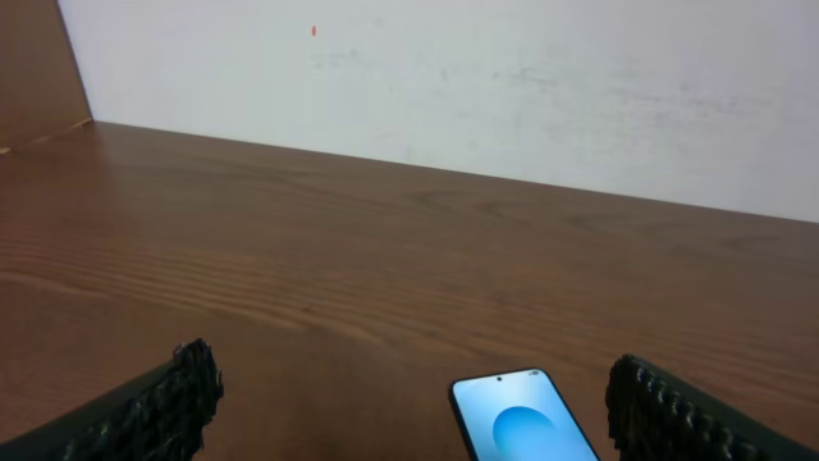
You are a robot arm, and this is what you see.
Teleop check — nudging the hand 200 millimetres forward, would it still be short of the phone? Nope
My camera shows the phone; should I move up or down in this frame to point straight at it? Down
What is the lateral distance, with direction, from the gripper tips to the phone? 65 millimetres right
